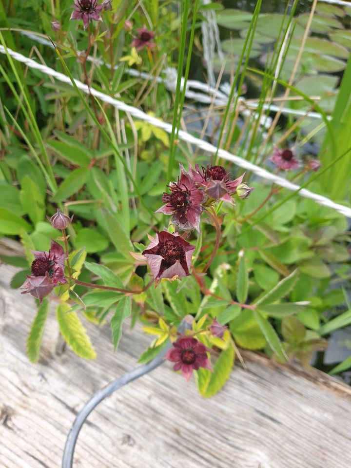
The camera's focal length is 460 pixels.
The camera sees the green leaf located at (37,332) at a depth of 328 mm.
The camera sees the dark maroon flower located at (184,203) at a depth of 229 mm.
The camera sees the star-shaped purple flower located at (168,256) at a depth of 228 mm.
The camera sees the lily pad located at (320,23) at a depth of 872 mm.
